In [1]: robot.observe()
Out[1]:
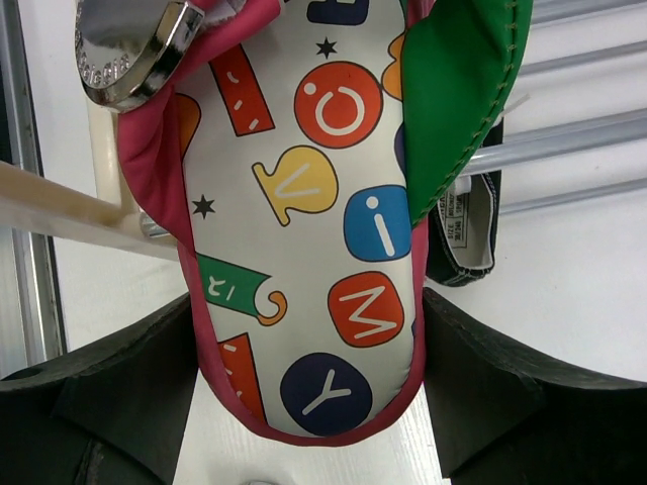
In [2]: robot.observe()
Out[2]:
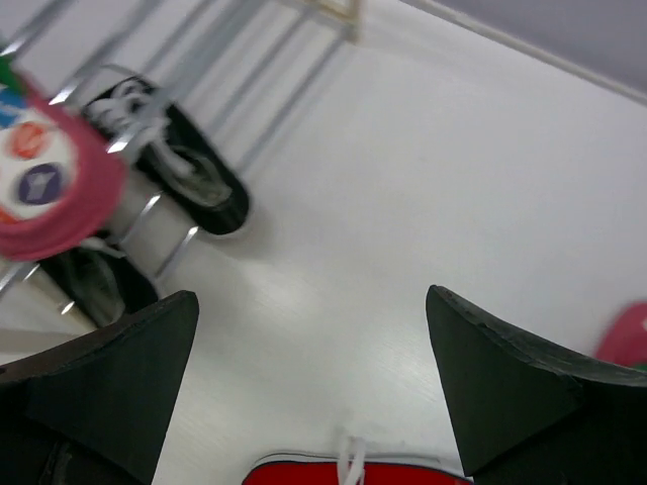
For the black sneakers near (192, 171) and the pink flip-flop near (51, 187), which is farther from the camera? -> black sneakers
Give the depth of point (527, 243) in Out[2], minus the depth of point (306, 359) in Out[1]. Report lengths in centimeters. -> 30.8
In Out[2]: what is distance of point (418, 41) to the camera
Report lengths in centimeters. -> 50.0
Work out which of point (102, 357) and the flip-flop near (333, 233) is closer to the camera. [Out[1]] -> point (102, 357)
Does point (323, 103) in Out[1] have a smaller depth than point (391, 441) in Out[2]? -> Yes
